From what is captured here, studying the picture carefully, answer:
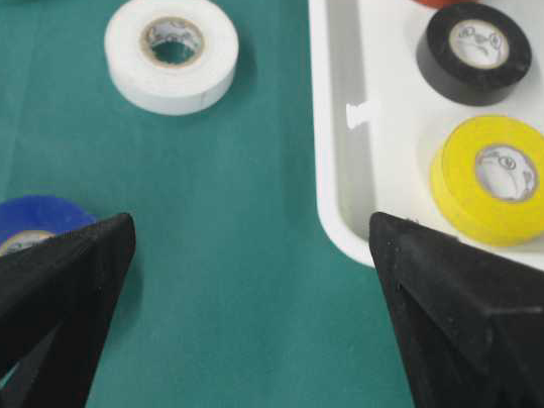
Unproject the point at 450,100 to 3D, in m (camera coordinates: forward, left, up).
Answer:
(0.400, -0.109, 0.063)

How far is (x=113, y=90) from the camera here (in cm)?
37.4

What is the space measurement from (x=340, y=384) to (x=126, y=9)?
23.9 cm

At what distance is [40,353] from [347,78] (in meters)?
0.307

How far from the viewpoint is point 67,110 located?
0.364 m

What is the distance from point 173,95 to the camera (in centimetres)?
35.9

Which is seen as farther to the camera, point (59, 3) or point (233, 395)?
point (59, 3)

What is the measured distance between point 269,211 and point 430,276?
0.792ft

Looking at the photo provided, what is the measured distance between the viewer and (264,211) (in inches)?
13.92

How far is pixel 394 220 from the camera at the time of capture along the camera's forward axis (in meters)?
0.143

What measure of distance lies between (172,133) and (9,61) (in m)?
0.103

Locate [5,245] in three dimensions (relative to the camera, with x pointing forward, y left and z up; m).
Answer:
(0.311, 0.127, -0.020)

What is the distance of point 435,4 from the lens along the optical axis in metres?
0.426

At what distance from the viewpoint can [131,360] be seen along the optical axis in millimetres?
309

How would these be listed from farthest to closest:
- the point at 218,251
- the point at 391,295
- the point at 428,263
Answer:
the point at 218,251 → the point at 391,295 → the point at 428,263

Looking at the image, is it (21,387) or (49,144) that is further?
(49,144)

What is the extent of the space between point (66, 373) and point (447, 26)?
0.345 meters

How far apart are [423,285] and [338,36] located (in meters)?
0.315

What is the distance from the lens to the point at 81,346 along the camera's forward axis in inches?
4.96

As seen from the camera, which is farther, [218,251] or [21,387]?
[218,251]

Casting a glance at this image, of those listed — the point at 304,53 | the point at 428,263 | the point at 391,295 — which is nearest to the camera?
the point at 428,263

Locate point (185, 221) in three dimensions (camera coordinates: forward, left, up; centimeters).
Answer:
(34.5, 4.6, -0.9)

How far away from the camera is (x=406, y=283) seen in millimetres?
128
